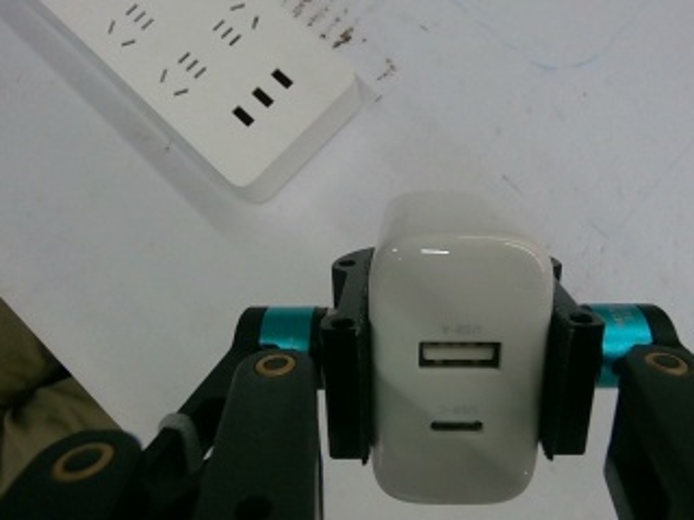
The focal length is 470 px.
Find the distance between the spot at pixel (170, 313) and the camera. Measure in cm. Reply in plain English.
The estimated depth of the spot at pixel (170, 313) from the camera is 26.4 cm.
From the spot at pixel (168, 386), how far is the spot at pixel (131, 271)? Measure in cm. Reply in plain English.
The 3D distance between the spot at pixel (168, 386) and the spot at pixel (131, 271) comes to 6.6 cm.
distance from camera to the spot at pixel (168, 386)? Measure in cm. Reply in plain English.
The camera depth at the spot at pixel (168, 386) is 25.8 cm.
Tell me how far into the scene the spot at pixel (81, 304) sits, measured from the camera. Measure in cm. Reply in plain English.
The picture puts the spot at pixel (81, 304) at a depth of 27.1 cm.
